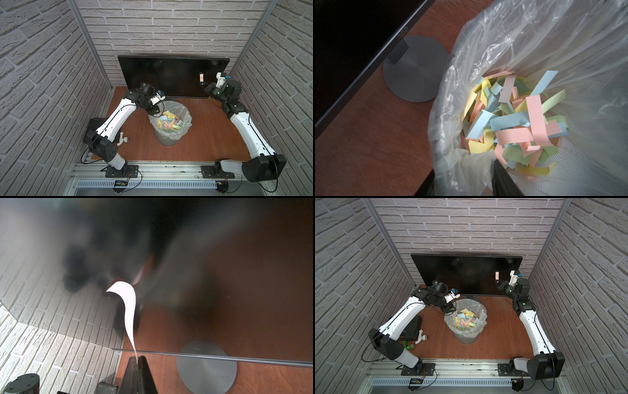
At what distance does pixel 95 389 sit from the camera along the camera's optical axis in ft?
2.32

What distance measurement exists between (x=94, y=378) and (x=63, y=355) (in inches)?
8.60

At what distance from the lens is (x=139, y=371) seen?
78 millimetres

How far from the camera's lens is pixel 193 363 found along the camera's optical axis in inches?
18.45

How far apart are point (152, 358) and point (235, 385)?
337 millimetres

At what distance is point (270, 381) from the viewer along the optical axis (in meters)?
0.33

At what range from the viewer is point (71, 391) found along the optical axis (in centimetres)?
65.1

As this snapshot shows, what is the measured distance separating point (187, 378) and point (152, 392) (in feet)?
1.51

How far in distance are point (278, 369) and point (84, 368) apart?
814 millimetres

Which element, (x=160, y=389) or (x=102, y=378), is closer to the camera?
(x=160, y=389)

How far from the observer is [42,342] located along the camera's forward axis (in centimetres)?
61.2

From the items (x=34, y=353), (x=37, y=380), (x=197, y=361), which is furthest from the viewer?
(x=34, y=353)

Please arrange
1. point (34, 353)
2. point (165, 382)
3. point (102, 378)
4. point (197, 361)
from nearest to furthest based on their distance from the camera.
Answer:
point (197, 361)
point (165, 382)
point (34, 353)
point (102, 378)

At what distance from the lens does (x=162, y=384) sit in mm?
526

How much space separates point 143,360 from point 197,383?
42.4 cm

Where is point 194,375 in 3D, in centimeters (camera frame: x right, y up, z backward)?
(11.7, -23.3, -44.9)

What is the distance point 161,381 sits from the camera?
1.752 feet

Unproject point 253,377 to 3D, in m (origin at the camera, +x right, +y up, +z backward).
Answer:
(0.225, -0.176, -0.353)

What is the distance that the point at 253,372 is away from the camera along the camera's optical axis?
0.36 m

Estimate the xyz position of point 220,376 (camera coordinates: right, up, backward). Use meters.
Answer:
(0.169, -0.204, -0.397)

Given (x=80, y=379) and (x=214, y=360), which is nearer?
(x=214, y=360)

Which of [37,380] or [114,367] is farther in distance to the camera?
[114,367]

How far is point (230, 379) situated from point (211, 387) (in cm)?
6.1
